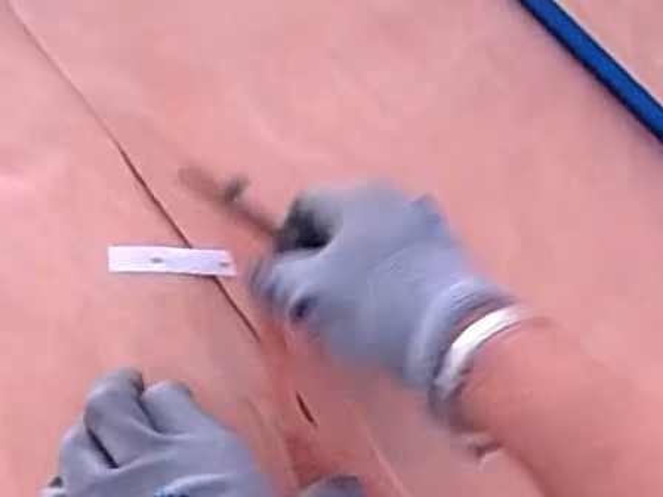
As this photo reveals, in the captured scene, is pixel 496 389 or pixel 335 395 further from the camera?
pixel 335 395

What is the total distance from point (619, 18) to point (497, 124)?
0.111 m

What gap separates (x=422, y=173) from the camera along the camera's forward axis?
48.0cm

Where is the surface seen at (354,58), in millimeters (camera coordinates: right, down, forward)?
(13, -105, 508)

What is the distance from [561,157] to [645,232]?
0.192ft

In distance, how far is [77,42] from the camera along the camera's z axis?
49.6 cm

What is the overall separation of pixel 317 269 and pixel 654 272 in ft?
0.645

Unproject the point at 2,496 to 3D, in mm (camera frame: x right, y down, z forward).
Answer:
(-142, 107, 388)

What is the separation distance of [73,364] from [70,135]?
0.125 m

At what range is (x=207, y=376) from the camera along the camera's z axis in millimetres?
418

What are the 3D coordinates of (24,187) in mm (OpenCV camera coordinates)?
(-156, -31, 459)

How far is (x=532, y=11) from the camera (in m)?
0.519

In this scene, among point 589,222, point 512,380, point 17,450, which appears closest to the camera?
point 512,380

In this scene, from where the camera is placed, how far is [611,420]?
276 millimetres

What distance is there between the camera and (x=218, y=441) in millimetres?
347

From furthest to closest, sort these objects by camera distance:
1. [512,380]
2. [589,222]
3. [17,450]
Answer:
1. [589,222]
2. [17,450]
3. [512,380]

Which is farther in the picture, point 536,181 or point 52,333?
point 536,181

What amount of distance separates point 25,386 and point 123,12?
0.719 ft

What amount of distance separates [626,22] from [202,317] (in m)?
0.302

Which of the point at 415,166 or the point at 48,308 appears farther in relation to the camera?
the point at 415,166

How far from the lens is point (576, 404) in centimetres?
28.2

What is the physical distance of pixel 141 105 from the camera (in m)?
0.481

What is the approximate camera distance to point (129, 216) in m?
0.454
